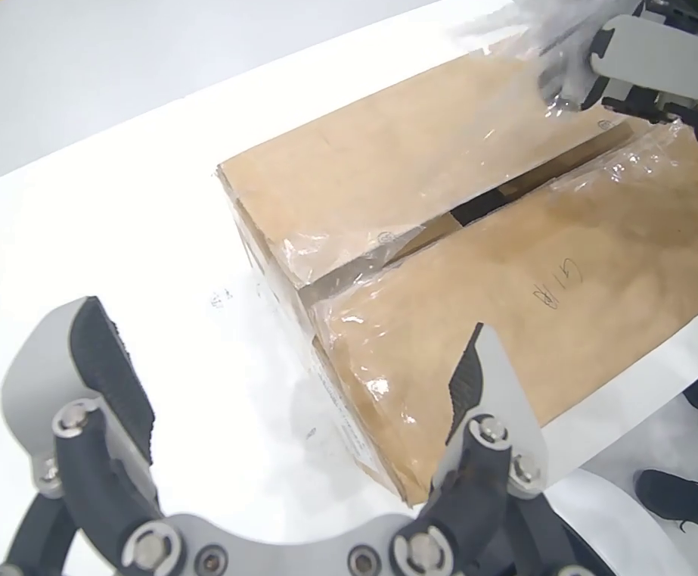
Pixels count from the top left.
Estimate the true distance between the point at (311,207) and the point at (521,278).
~13.5cm
Which is nearer in depth, the point at (570,476) or the point at (521,278)?
the point at (521,278)
Is the distance from the camera to the point at (170,185) greater than the distance to the point at (530,397)? Write 1 for yes and 0 for no.
1
Tell me how far into the scene the point at (311,207) sits, measured from the camera.
~23.4cm
Estimate the camera's range to the point at (76,197).
~39.4cm
